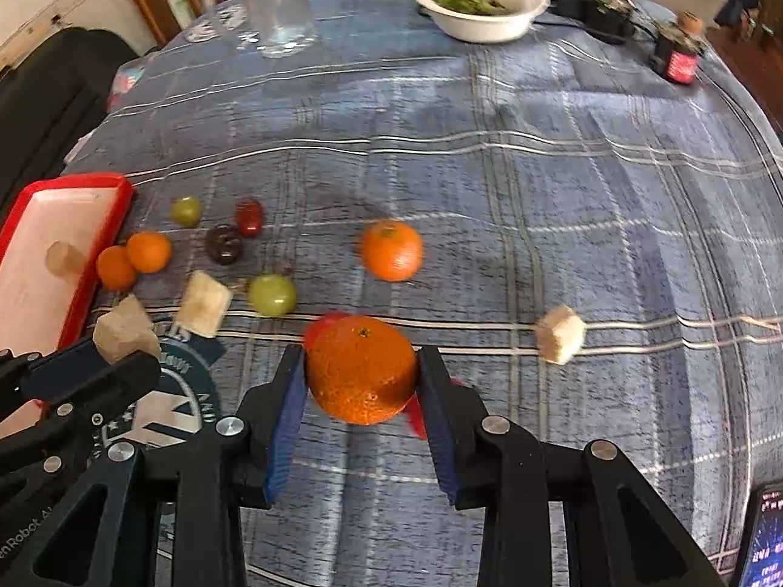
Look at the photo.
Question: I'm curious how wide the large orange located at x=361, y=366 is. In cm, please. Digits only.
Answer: 3

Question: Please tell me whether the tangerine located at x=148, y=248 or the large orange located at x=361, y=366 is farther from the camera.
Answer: tangerine

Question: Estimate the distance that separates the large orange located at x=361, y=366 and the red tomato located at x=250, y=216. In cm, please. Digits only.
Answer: 18

